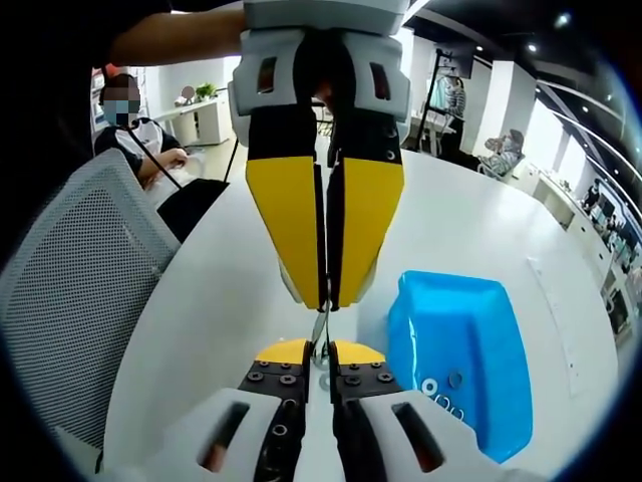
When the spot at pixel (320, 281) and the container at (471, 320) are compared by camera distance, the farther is the container at (471, 320).
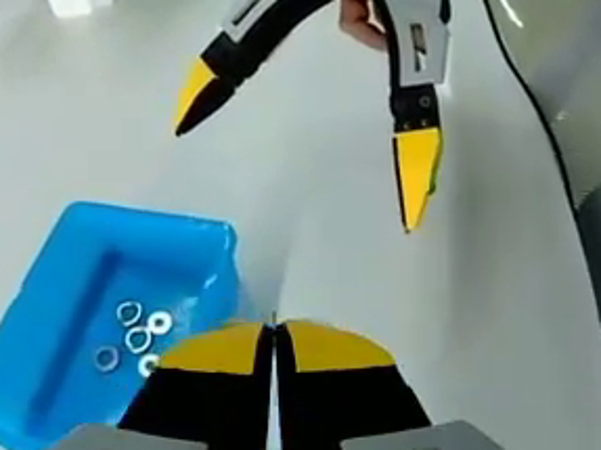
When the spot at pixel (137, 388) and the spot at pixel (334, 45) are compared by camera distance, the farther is the spot at pixel (334, 45).
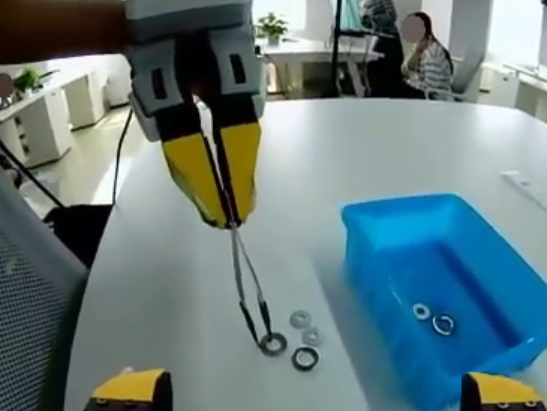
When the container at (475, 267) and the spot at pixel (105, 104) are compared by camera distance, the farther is the spot at pixel (105, 104).
